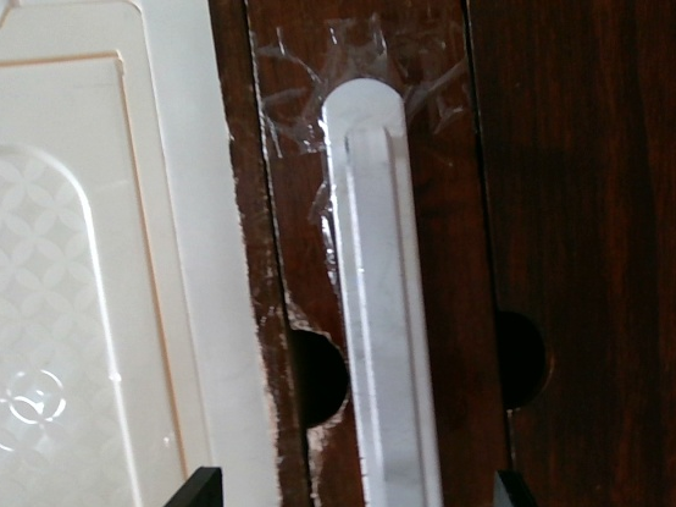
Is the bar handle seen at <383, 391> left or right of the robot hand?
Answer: Going by the photo, right.
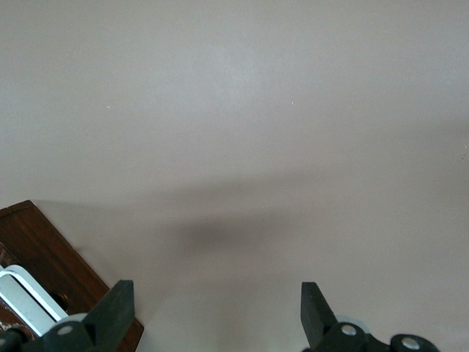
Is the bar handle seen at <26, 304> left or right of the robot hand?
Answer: Going by the photo, left.
